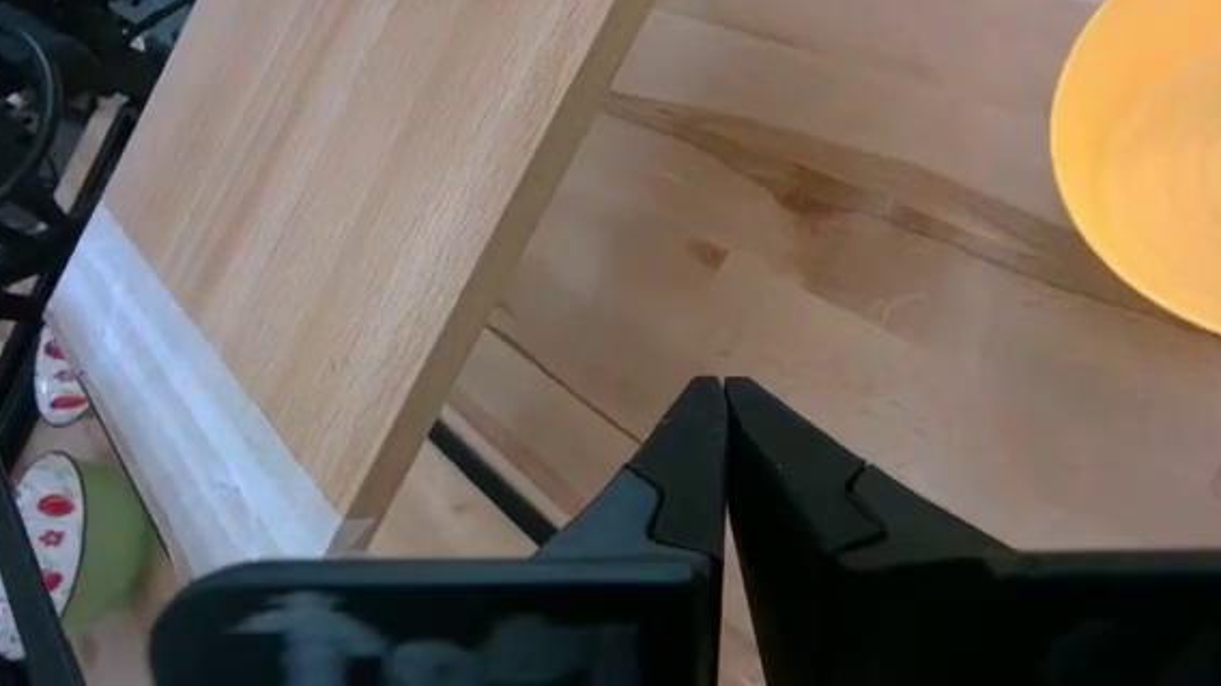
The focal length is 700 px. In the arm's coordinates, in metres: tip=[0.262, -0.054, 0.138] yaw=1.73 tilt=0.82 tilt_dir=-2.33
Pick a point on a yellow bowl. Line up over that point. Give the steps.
Yellow bowl: pixel (1204, 119)
Going straight down, the gripper lands at: (951, 454)
Offset right in the picture ~ 0.083 m
Offset up in the picture ~ 0.095 m
Picture right, in the arm's axes = (cos(yaw), sin(yaw)) = (cos(1.73), sin(1.73)) = (-0.159, 0.987)
Picture up, in the arm's axes = (-sin(yaw), cos(yaw)) = (-0.987, -0.159)
Move = offset right * picture right + offset up * picture up = 0.083 * (-0.159, 0.987) + 0.095 * (-0.987, -0.159) = (-0.107, 0.067) m
New position = tip + move = (0.262, -0.054) + (-0.107, 0.067) = (0.155, 0.013) m
Distance to move = sqrt((-0.107)**2 + 0.067**2) = 0.126 m
Lined up before moving (within 0.02 m)? 0.126 >= 0.02, so no
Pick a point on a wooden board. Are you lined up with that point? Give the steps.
Wooden board: pixel (345, 160)
Going straight down, the gripper lands at: (951, 454)
Offset right in the picture ~ -0.113 m
Offset up in the picture ~ 0.073 m
Picture right, in the arm's axes = (cos(yaw), sin(yaw)) = (cos(1.73), sin(1.73)) = (-0.159, 0.987)
Picture up, in the arm's axes = (-sin(yaw), cos(yaw)) = (-0.987, -0.159)
Move = offset right * picture right + offset up * picture up = -0.113 * (-0.159, 0.987) + 0.073 * (-0.987, -0.159) = (-0.054, -0.123) m
New position = tip + move = (0.262, -0.054) + (-0.054, -0.123) = (0.208, -0.177) m
Distance to move = sqrt((-0.054)**2 + (-0.123)**2) = 0.134 m
Lined up (within 0.02 m)? 0.134 >= 0.02, so no
